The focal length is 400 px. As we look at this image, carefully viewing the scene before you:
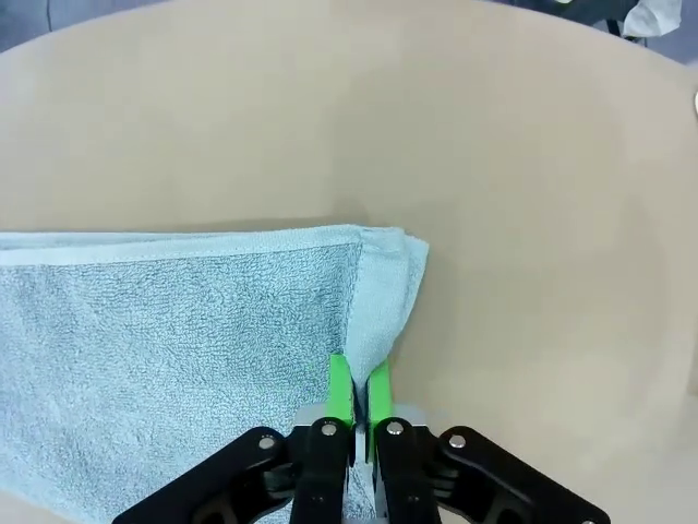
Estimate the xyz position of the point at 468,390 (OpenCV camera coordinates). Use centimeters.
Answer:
(5.1, 5.2, 16.2)

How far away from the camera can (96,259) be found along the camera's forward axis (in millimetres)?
147

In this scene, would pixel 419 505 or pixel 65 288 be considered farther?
pixel 65 288

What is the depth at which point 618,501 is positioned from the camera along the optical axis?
0.591 ft

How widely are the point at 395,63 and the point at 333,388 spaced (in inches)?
4.79

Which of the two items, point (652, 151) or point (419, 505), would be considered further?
point (652, 151)

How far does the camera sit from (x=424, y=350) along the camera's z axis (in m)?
0.158

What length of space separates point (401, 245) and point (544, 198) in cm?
6.5

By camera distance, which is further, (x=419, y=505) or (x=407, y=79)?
(x=407, y=79)

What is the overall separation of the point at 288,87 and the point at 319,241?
0.202ft

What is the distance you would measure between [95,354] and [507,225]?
19.0 cm

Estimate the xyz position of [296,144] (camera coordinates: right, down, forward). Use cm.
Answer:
(-2.1, -4.8, 14.4)

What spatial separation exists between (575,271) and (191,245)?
0.162 metres

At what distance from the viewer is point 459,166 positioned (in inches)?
5.76

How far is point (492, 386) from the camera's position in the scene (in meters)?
0.162

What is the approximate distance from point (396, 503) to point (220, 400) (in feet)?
0.328

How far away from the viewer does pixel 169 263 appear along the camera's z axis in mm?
148

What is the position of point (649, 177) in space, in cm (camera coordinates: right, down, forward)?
(14.3, -4.5, 14.7)

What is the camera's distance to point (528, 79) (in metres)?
0.141

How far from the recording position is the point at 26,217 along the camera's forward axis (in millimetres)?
145

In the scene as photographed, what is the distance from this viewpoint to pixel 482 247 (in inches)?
5.97
